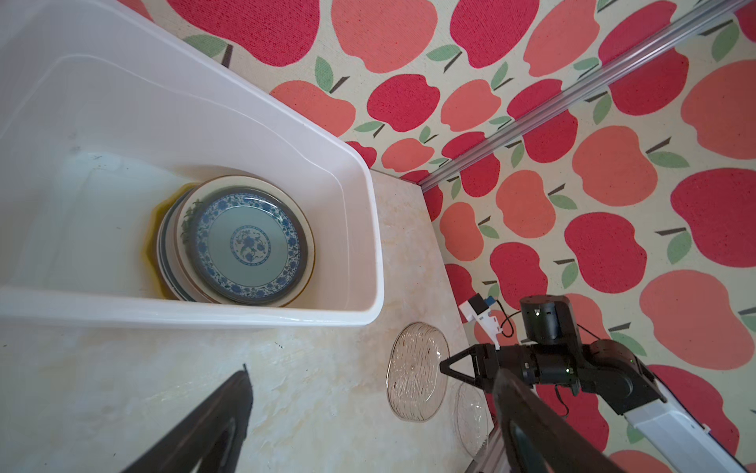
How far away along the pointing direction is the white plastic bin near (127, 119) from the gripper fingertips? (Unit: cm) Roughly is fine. 25 centimeters
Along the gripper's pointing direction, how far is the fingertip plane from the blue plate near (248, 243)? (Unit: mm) 251 millimeters
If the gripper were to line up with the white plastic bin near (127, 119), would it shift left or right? left
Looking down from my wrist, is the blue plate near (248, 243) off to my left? yep
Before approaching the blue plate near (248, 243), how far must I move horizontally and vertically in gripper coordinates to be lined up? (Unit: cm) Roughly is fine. left: 16 centimeters, down: 9 centimeters
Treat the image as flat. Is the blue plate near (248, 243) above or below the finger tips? above
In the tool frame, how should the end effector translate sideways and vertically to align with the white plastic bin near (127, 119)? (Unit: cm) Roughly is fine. left: 26 centimeters, up: 6 centimeters
